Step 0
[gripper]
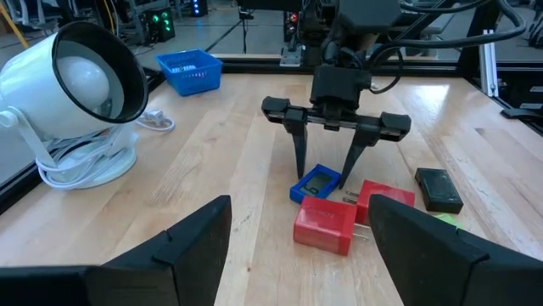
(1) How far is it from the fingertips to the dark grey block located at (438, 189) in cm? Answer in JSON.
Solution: {"estimate_cm": 26.7}
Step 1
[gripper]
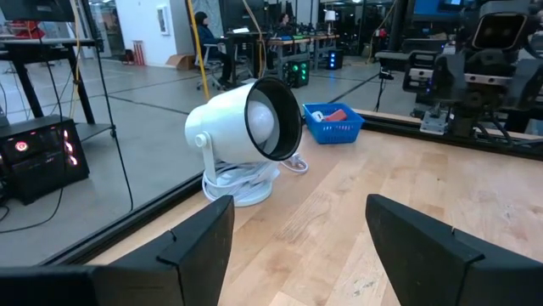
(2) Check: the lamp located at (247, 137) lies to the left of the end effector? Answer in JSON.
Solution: {"estimate": true}
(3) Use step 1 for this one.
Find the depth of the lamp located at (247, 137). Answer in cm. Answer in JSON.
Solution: {"estimate_cm": 32.3}
